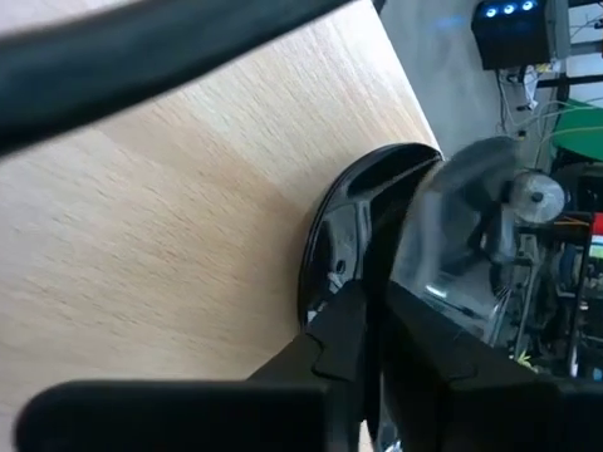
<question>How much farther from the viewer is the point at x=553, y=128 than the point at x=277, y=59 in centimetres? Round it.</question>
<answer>396</answer>
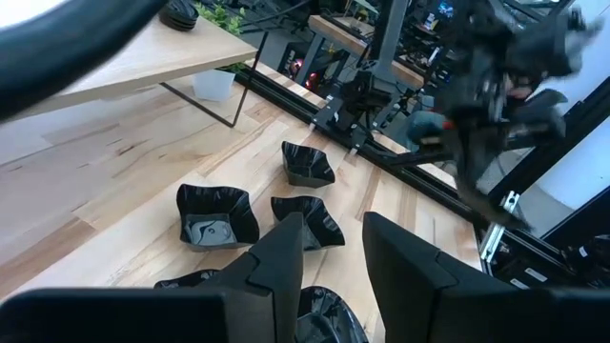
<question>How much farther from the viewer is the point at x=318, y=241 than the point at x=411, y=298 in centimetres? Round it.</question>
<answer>35</answer>
